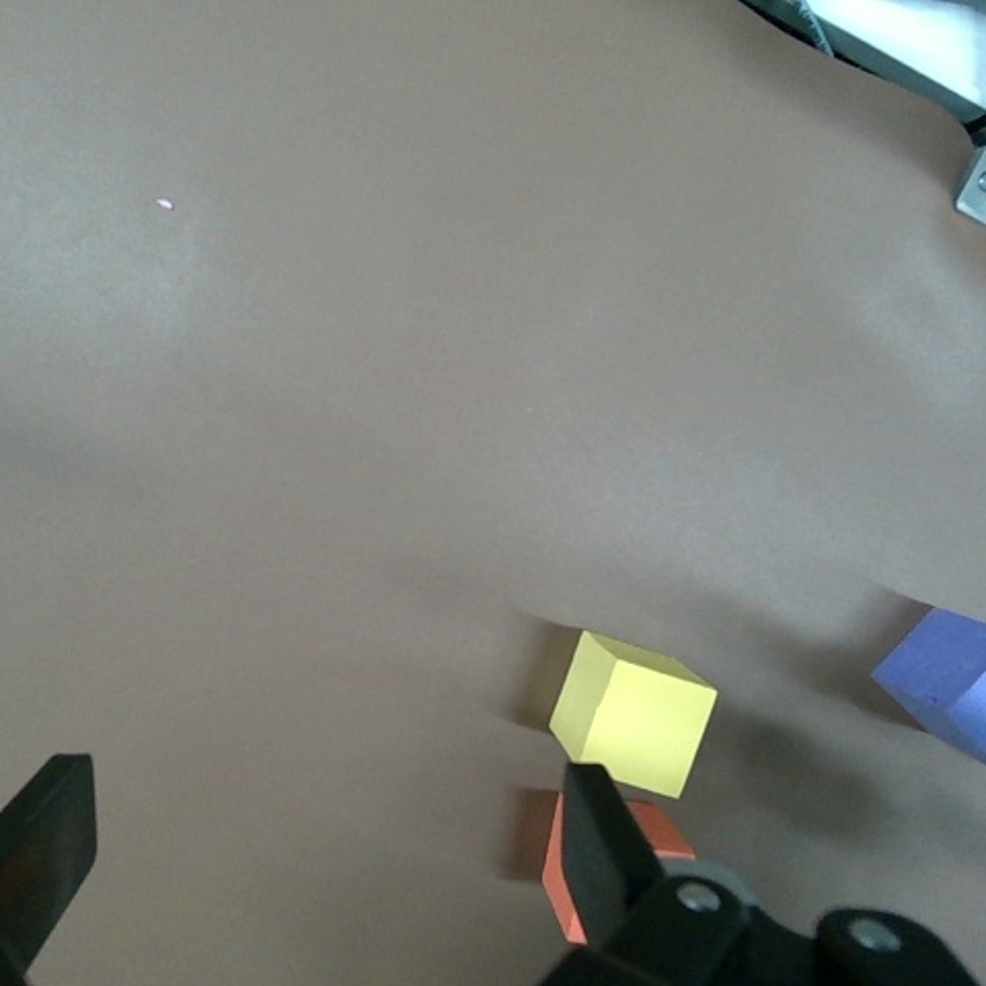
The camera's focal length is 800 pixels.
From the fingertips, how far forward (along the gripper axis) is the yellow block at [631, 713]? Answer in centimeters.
25.2 cm
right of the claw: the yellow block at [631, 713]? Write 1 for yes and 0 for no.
1
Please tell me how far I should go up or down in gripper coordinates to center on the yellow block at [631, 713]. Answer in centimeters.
7.3 cm down
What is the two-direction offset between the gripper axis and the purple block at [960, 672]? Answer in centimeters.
33.4 cm right, 5.7 cm down
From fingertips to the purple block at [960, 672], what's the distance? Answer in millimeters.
435 mm
